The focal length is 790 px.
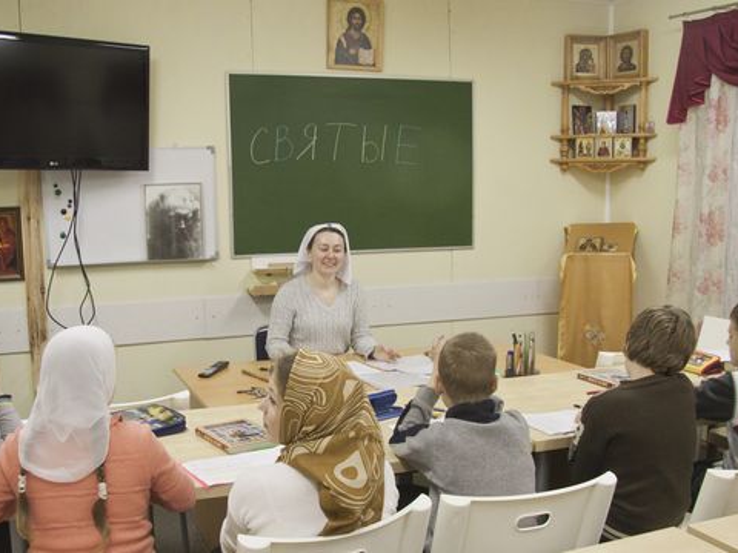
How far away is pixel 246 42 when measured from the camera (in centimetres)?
454

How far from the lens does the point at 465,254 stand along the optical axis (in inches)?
207

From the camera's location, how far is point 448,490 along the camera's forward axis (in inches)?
81.2

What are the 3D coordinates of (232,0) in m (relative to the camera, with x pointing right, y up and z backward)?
(-0.78, 1.58, -4.48)

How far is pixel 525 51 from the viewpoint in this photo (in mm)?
5299

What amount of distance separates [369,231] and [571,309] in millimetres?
1469

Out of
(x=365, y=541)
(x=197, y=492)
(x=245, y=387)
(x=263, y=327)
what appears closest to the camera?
(x=365, y=541)

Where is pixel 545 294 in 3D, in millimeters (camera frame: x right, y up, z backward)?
(1239, -124, -5553)

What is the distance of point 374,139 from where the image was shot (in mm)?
4908

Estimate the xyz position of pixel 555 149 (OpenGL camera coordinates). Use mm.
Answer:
(1296, 880, -5476)

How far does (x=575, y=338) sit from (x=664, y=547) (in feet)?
12.3

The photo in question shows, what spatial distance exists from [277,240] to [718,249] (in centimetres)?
257

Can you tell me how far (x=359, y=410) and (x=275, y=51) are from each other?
133 inches

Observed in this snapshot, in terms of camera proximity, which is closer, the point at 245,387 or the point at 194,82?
the point at 245,387

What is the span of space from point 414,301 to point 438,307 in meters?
0.19

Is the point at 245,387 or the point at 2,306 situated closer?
the point at 245,387

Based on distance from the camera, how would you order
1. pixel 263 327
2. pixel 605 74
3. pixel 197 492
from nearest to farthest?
pixel 197 492, pixel 263 327, pixel 605 74

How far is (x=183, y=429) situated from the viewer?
101 inches

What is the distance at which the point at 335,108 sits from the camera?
4778mm

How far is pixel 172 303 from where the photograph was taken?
450 cm

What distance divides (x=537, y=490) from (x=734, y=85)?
296 cm

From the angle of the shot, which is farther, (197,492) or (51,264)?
(51,264)

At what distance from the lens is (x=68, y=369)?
5.73 ft
